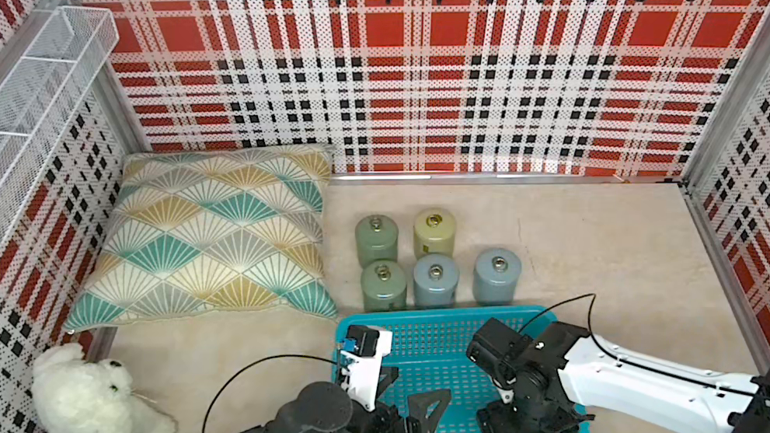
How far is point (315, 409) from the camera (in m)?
0.557
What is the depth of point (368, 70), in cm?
109.1
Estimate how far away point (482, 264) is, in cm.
99.5
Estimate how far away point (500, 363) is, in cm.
68.8
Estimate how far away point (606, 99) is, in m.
1.144
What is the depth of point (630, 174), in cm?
127.1
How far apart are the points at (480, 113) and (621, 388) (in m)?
0.745
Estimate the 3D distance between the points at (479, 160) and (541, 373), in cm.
73.5
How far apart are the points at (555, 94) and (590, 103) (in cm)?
8.0
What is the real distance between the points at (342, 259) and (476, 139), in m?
0.399
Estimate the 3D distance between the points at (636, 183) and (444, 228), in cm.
50.3
